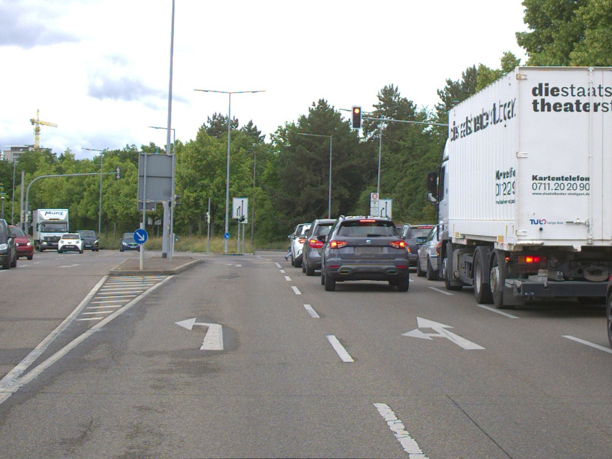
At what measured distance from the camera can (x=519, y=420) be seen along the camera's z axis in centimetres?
955

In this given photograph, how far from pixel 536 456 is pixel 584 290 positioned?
11.4 m

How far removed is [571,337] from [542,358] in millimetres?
2733

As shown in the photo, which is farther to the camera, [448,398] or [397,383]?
[397,383]

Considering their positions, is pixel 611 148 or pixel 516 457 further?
pixel 611 148

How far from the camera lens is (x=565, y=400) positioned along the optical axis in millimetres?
10745

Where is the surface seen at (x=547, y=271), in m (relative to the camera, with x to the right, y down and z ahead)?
(3.63, 0.63, 19.80)

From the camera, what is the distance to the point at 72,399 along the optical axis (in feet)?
35.0

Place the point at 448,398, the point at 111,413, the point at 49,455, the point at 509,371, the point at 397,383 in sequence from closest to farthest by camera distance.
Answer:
the point at 49,455 < the point at 111,413 < the point at 448,398 < the point at 397,383 < the point at 509,371

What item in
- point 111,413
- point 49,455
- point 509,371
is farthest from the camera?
point 509,371

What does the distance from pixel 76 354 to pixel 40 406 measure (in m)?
3.96

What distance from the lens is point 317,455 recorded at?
27.0 ft

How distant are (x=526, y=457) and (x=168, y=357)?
6.19 meters

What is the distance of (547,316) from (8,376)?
1039cm

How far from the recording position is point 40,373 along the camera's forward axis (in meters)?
12.2

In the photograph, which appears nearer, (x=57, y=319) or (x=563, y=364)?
(x=563, y=364)

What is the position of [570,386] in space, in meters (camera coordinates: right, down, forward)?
(2.34, 1.38, 11.65)

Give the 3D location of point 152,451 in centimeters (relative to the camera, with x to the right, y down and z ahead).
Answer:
(-98, 140, 831)

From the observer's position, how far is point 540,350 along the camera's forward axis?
14795mm

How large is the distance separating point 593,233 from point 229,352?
706 cm

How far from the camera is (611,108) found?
62.5 ft

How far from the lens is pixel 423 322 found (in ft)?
61.4

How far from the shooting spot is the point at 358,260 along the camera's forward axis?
1022 inches
